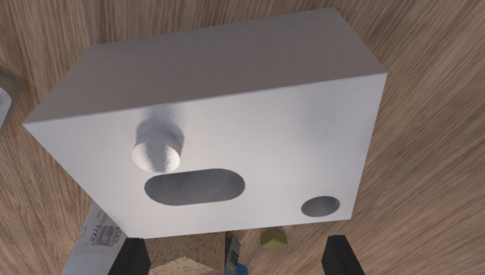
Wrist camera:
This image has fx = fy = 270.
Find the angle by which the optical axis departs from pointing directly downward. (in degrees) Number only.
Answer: 43
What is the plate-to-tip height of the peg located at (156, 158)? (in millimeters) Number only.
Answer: 7
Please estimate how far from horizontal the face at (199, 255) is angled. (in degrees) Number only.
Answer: 90
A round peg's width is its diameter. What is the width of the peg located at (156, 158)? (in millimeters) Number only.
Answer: 21
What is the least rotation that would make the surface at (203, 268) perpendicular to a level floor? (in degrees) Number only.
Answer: 88
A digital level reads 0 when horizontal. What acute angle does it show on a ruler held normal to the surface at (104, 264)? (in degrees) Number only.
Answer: 0
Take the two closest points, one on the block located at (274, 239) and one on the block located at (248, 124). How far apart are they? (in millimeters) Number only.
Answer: 144
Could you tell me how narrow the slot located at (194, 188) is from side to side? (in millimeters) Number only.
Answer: 29
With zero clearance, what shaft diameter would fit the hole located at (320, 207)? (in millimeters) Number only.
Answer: 23
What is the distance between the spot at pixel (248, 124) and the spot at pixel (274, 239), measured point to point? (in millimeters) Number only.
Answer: 244
